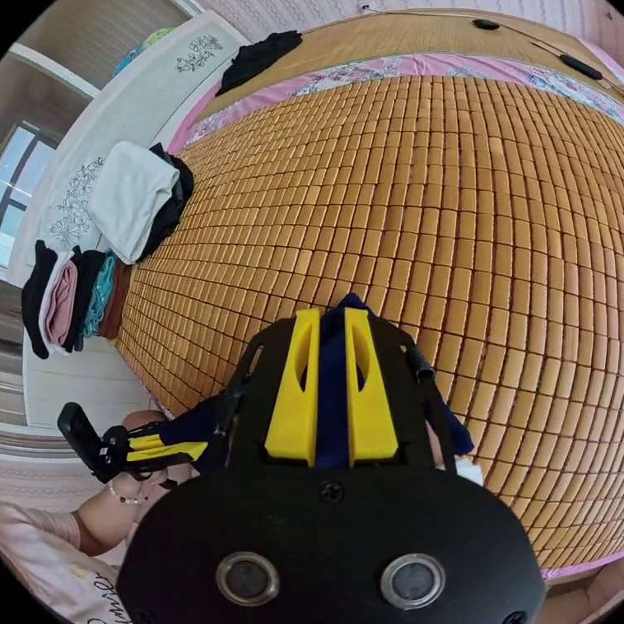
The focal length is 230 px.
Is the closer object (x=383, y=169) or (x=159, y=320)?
(x=383, y=169)

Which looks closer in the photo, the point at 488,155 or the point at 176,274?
the point at 488,155

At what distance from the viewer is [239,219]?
0.41 m

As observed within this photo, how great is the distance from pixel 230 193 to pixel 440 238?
429mm

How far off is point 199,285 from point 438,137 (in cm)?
48.8

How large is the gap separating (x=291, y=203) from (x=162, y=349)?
402mm

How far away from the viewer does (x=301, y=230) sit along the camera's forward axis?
336 mm

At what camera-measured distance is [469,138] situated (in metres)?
0.23

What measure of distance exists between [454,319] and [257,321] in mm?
259

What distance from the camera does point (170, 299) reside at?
0.46 m

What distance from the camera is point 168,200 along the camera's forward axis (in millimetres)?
501

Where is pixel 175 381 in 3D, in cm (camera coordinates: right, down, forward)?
(-27.2, 13.6, 40.5)

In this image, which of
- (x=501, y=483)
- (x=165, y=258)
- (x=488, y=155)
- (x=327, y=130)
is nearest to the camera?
(x=501, y=483)

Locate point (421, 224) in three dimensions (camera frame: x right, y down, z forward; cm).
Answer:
(13.5, -11.0, 25.4)

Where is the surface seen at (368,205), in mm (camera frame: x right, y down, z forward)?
(77, -150, 296)

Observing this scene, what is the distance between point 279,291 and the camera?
1.076 feet

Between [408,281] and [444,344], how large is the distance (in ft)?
0.27

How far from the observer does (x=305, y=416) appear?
0.223 feet

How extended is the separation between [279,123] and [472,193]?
0.48 m

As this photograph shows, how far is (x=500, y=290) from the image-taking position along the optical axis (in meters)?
0.19

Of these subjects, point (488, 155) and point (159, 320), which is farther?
point (159, 320)

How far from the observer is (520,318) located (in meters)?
0.18

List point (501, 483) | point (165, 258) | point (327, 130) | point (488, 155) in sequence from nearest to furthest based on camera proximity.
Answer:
point (501, 483) < point (488, 155) < point (327, 130) < point (165, 258)
